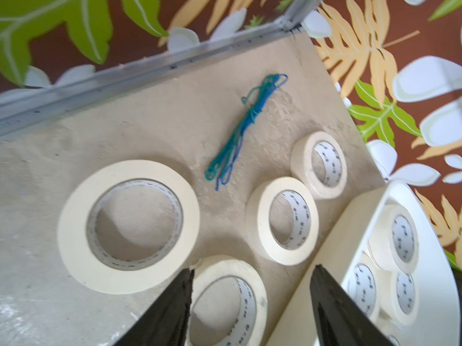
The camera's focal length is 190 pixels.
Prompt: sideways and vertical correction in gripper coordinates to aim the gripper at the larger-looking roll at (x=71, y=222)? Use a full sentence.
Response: The in-plane displacement from the gripper axis to the larger-looking roll at (x=71, y=222) amounts to 15.5 cm to the left and 2.2 cm down.

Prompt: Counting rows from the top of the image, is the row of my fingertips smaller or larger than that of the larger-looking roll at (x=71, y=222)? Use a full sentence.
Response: The row number is larger for the fingertips.

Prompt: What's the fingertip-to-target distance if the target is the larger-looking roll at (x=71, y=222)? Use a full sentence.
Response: Measured from the fingertips, the larger-looking roll at (x=71, y=222) is 16.9 cm away.

